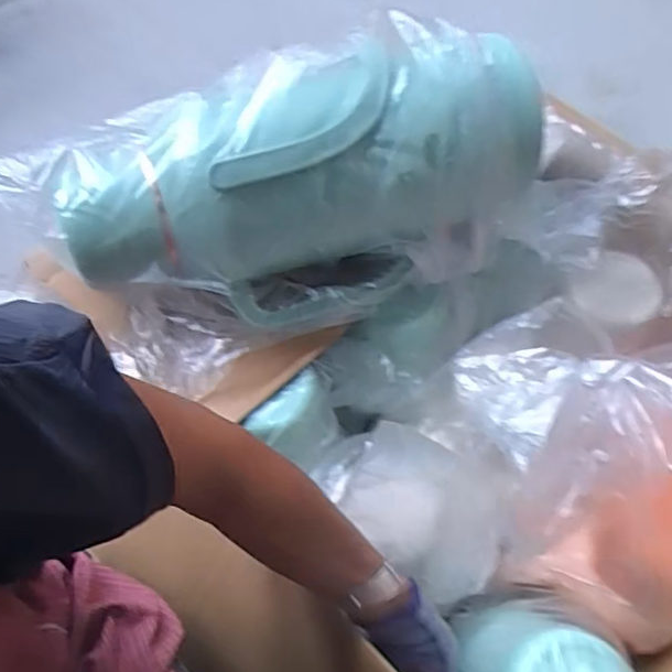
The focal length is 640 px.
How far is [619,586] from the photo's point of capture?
0.53 m

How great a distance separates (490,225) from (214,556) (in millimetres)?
389

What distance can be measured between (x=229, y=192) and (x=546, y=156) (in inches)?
14.26

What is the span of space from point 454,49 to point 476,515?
37.8 cm

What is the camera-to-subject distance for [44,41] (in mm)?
1517

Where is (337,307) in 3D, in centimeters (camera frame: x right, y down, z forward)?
(0.1, -2.4, 57.1)

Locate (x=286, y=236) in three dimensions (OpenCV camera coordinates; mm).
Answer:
(-40, -80, 525)

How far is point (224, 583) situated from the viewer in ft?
1.76

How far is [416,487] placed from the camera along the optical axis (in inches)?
18.87

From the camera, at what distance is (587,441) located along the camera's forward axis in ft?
1.67

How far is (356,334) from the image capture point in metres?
0.60

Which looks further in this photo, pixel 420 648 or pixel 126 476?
pixel 420 648

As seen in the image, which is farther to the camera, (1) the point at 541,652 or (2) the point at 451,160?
(2) the point at 451,160

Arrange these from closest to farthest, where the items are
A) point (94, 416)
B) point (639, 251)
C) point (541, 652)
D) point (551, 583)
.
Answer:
point (94, 416), point (541, 652), point (551, 583), point (639, 251)

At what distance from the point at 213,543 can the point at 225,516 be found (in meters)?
0.18

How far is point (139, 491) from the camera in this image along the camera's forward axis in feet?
0.99

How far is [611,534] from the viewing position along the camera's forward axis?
519 mm

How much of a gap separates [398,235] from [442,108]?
104 millimetres

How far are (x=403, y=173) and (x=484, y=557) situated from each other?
0.33 m

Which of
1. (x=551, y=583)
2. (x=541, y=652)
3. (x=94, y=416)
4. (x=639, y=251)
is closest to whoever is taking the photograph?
(x=94, y=416)

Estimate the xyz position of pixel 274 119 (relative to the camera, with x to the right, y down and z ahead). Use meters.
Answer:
(-0.046, -0.161, 0.493)

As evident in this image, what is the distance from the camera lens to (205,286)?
1.719ft
